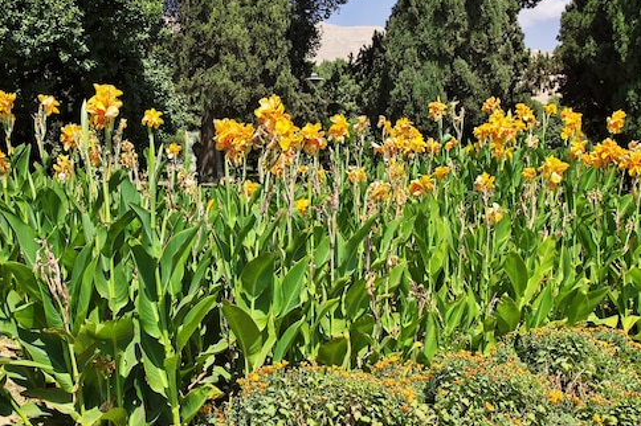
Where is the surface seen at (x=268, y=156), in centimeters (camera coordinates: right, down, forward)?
(-21, -23, 266)

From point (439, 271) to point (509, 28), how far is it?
15088 mm

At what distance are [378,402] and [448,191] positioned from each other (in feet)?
8.04

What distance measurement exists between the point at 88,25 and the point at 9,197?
10.5 metres

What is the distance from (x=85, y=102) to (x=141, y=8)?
1191cm

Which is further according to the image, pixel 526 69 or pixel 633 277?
pixel 526 69

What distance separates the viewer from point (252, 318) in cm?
243

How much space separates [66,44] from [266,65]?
617 centimetres

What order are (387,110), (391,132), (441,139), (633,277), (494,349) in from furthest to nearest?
(387,110)
(441,139)
(391,132)
(633,277)
(494,349)

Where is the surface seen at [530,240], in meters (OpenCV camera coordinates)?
(1.07, 0.14, 3.37)

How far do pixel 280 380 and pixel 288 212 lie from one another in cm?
86

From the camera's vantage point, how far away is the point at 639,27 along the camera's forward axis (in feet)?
45.8

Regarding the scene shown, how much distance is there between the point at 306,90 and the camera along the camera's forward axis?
20892 mm

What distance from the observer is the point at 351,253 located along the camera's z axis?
9.66ft

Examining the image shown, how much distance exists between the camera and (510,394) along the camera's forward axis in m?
2.49

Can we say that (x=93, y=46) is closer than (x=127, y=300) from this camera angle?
No

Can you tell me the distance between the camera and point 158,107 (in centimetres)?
1485

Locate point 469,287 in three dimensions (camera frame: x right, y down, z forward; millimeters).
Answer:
(725, 365, 3199)

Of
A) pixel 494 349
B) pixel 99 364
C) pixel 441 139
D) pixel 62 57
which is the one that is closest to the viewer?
pixel 99 364

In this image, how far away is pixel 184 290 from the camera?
2.72 meters

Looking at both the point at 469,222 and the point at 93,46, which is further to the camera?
the point at 93,46

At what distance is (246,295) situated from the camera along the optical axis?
2.56 m

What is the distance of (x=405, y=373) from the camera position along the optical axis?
2.65 metres
